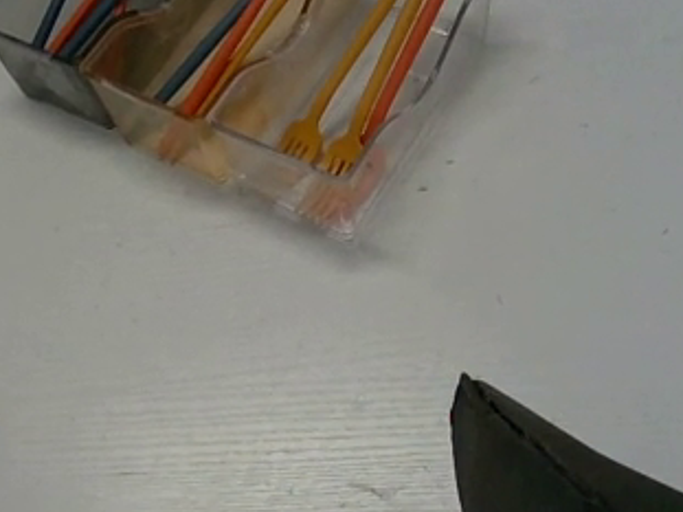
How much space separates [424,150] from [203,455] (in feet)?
0.65

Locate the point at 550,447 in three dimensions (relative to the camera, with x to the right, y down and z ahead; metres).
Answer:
(0.027, 0.025, 0.113)

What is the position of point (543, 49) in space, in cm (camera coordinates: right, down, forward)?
(11.1, -11.4, 49.5)

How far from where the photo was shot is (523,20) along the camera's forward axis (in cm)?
50.6

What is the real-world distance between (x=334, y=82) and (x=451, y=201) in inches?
3.39

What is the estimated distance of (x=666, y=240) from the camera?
17.06 inches

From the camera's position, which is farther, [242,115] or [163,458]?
[242,115]

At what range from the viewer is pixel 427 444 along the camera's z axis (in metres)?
0.39

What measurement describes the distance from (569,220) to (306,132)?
142 mm

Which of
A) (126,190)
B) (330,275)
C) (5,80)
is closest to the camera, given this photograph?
(330,275)

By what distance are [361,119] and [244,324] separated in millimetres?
119

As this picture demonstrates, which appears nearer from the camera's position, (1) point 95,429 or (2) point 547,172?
(1) point 95,429

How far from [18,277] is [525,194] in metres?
0.27

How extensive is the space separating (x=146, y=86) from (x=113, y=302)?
0.459 feet

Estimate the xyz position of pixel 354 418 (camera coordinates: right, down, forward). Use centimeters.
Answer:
(0.6, 7.6, 40.2)

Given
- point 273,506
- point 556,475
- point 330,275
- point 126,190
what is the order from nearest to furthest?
1. point 556,475
2. point 273,506
3. point 330,275
4. point 126,190

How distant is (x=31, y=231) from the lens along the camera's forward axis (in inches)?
18.40

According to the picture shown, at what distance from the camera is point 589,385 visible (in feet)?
1.32

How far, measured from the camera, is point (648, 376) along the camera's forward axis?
15.80 inches

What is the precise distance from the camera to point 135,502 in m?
0.39

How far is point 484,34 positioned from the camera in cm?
48.4

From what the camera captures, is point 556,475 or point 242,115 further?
point 242,115

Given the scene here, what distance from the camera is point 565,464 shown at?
0.11 metres
